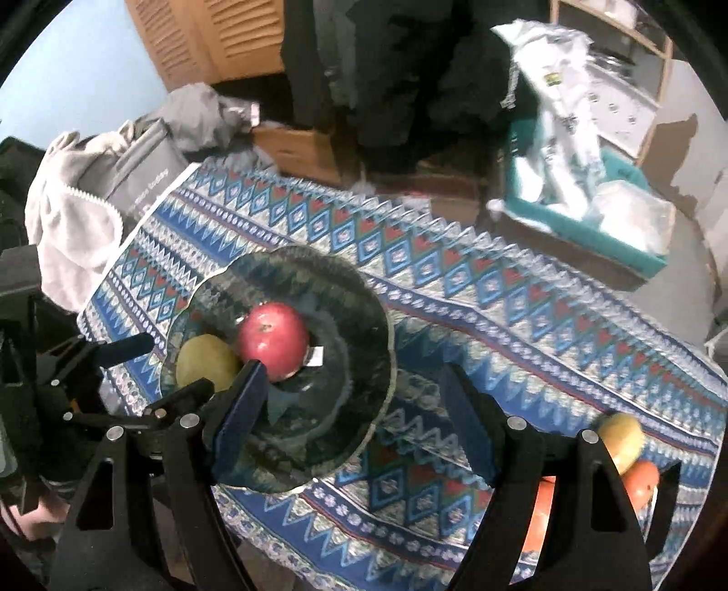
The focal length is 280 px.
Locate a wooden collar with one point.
There isn't a wooden collar in this view.

Find the depth of the yellow-green fruit seen at (207,364). Measure in mm.
234 millimetres

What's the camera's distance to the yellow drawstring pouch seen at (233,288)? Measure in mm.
This photo doesn't show any yellow drawstring pouch.

